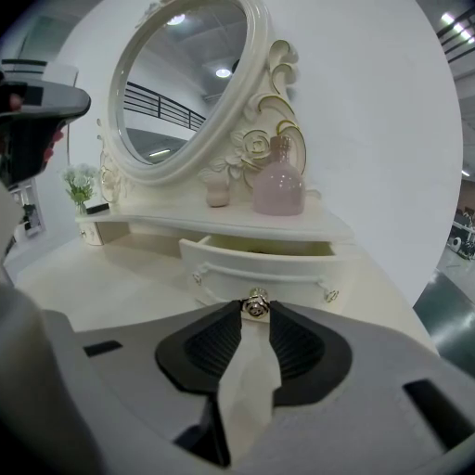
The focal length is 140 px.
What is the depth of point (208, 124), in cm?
21.0
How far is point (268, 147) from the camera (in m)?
0.206
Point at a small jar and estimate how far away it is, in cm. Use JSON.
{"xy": [218, 192], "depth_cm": 22.2}
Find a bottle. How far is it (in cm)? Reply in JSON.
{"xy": [277, 186], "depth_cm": 17.3}
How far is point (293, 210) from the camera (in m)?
0.178
